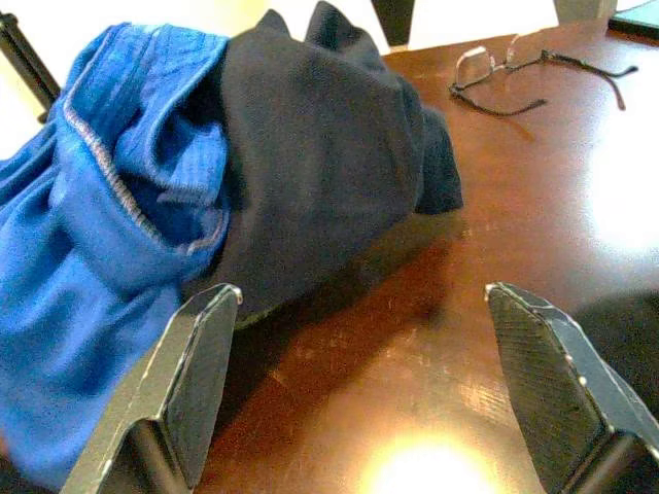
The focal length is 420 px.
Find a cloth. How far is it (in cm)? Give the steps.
Location: (340, 151)
Endpoints: (227, 51), (344, 262)
Size in pixels = sqrt((344 - 227)**2 + (262 - 51)**2) = 241 px
Physical size ~ 12.8 cm
Distance = focal length * physical size / size in pixels = 420 * 12.8 / 241 = 22.3 cm
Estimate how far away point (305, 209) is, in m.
0.206
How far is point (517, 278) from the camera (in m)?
0.282
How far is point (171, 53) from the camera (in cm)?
20.7
